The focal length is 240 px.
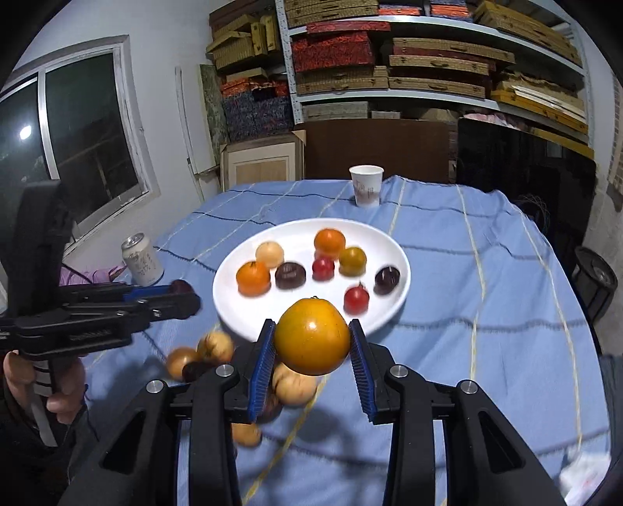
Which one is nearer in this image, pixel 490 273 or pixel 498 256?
pixel 490 273

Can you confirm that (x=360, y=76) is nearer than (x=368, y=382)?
No

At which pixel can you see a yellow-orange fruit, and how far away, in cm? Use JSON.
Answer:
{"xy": [312, 337], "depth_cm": 10.2}

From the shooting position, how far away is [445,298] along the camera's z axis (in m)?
0.270

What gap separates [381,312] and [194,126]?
1659 mm

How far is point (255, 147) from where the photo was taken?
4.536ft

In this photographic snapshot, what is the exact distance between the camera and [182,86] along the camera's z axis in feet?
3.463

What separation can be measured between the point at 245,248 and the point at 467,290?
32.8 centimetres

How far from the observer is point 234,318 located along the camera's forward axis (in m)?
0.259

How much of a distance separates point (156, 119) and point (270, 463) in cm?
163.4

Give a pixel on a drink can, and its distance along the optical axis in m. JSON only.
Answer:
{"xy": [142, 260], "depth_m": 0.348}

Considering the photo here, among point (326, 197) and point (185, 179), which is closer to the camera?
point (326, 197)

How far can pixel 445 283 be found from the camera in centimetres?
29.3

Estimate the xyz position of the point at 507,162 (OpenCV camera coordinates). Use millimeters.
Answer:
(973, -513, 819)

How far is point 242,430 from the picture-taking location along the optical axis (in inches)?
6.19

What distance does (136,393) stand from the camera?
0.201m

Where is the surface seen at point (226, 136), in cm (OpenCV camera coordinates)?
(-65.3, -97.2, 154.3)

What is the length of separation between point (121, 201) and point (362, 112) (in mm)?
1483

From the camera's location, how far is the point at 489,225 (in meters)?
0.390
